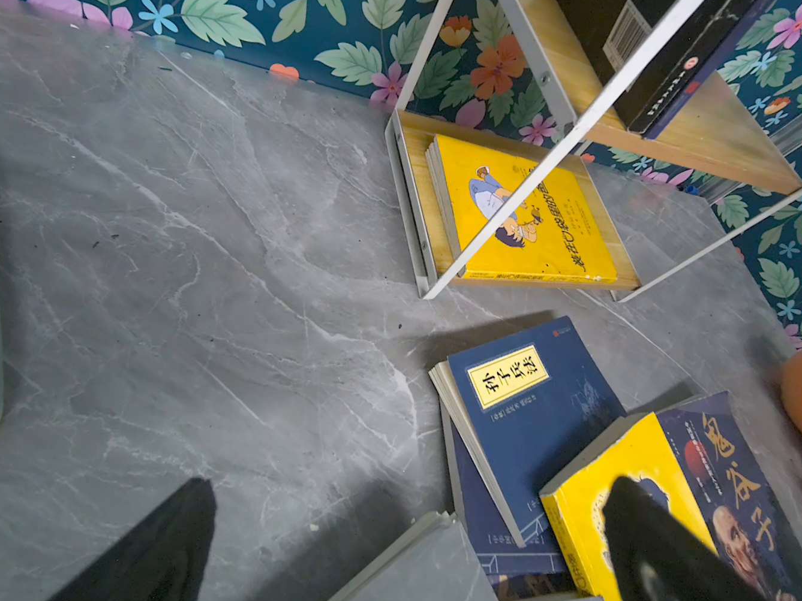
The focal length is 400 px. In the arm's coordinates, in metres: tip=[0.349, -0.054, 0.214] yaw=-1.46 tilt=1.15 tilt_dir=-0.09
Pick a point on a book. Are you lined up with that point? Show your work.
Book: at (529, 400)
Spot straight below the gripper: (270, 560)
Error right in the picture ≈ 0.188 m
Error up in the picture ≈ 0.105 m
Picture right, in the arm's axes = (cos(yaw), sin(yaw)) = (cos(-1.46), sin(-1.46)) = (0.111, -0.994)
Picture up, in the arm's axes = (-sin(yaw), cos(yaw)) = (0.994, 0.111)
Move = error right * picture right + error up * picture up = 0.188 * (0.111, -0.994) + 0.105 * (0.994, 0.111) = (0.125, -0.175) m
Target = tip + move = (0.349, -0.054) + (0.125, -0.175) = (0.474, -0.229) m
Length of the move = sqrt(0.125^2 + (-0.175)^2) = 0.215 m
Lined up (within 0.02 m)? 0.215 >= 0.02, so no
